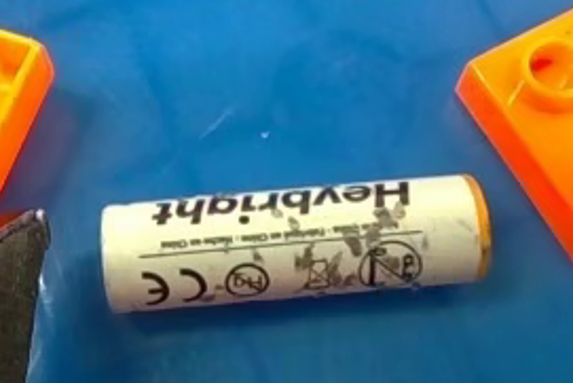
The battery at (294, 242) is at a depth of 4 in.
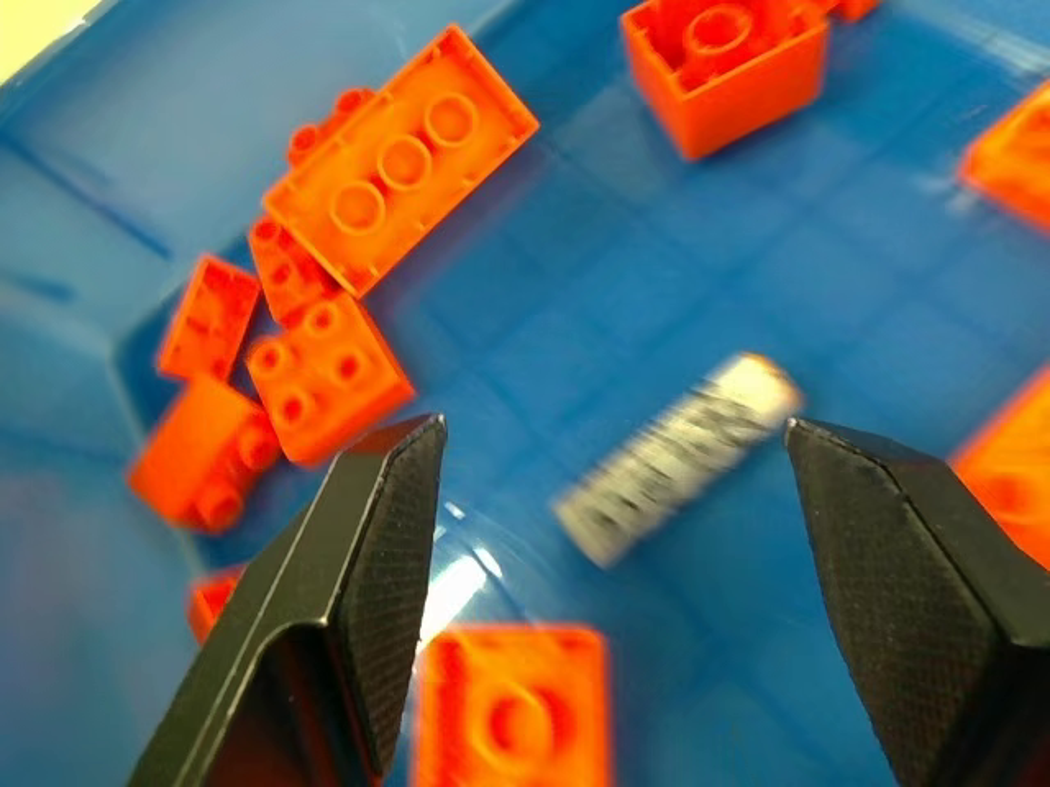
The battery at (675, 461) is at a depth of 5 in.
